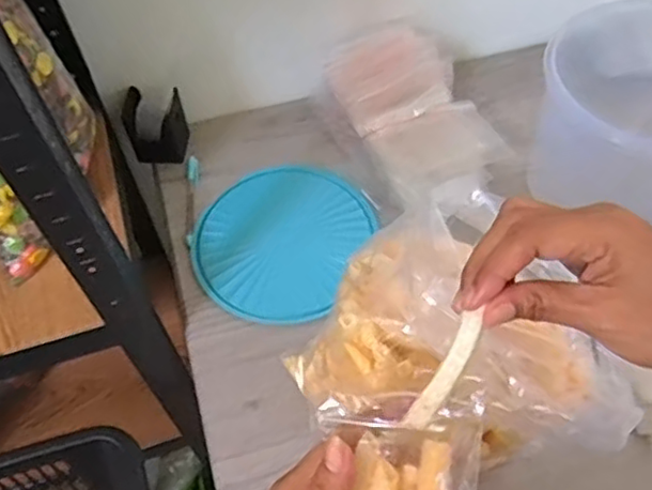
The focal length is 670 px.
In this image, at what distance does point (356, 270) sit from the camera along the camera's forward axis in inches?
21.62

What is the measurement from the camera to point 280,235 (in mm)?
785

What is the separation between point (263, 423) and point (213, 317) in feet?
0.42

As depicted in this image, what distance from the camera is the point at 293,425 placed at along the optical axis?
26.48 inches

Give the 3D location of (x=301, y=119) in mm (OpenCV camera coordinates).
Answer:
(-32, -166, 888)

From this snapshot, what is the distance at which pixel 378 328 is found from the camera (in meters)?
0.51

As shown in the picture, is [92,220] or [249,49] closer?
[92,220]

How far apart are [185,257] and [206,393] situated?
0.540ft

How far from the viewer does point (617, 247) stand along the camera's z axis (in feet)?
1.01

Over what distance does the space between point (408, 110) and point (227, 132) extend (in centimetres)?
24.4

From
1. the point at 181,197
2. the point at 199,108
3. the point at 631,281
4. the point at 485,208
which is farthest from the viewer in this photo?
the point at 199,108

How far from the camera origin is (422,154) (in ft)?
2.53

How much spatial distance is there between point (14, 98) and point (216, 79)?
51.0 cm

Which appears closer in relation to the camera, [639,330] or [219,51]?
[639,330]

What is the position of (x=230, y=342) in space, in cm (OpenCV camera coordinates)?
(-10.2, 10.4, 71.6)

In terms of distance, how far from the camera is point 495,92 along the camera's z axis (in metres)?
0.92

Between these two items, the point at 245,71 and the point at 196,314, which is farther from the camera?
the point at 245,71

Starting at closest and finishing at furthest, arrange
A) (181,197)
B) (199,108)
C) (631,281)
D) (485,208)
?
(631,281)
(485,208)
(181,197)
(199,108)

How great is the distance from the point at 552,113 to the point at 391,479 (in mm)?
462

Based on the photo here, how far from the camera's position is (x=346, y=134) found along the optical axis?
819mm

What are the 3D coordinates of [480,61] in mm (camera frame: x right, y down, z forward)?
(222, -263, 967)

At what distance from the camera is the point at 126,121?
0.81 meters

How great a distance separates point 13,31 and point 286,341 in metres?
0.39
